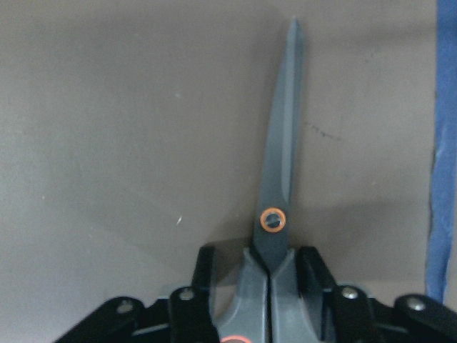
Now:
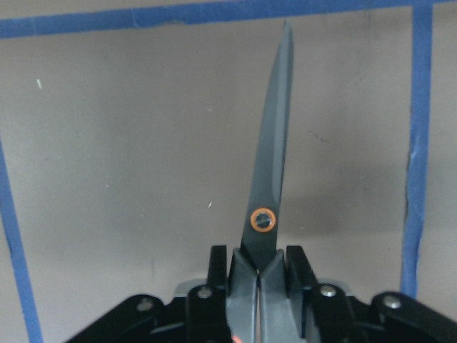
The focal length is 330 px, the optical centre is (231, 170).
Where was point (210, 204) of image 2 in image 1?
[180, 220]
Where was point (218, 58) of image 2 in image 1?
[189, 28]
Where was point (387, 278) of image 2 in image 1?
hidden
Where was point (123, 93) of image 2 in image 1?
[63, 74]
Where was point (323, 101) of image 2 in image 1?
[325, 85]
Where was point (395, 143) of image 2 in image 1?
[417, 138]
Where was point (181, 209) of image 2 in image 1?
[141, 227]
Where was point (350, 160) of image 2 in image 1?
[361, 160]
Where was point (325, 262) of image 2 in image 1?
hidden
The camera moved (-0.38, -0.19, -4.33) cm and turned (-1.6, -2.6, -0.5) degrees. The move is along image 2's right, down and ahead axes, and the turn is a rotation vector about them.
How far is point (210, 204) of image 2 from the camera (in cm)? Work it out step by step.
Same point in image 1: (180, 220)
Lens distortion: small
Without the rotation = (180, 220) rotated by (1.6, 2.6, 0.5) degrees = (195, 210)
Disparity in x = 195 - 210 = -15 px
Pixels from centre = 195 - 231 = -36 px
Depth = (focal length * move right - pixels from centre * move ahead) / disparity = (330 * (-0.38) - (-36) * (-4.33)) / (-15) = (-125.4 - 155.88) / (-15) = -281.28 / (-15) = 18.8 cm
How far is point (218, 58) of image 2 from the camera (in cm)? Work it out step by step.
Same point in image 1: (189, 28)
Lens distortion: small
Without the rotation = (189, 28) rotated by (1.6, 2.6, 0.5) degrees = (205, 17)
Disparity in y = 17 - 58 = -41 px
Pixels from centre = 17 - 170 = -153 px
Depth = (focal length * move down - pixels from centre * move ahead) / disparity = (330 * (-0.19) - (-153) * (-4.33)) / (-41) = (-62.7 - 662.49) / (-41) = -725.19 / (-41) = 17.7 cm
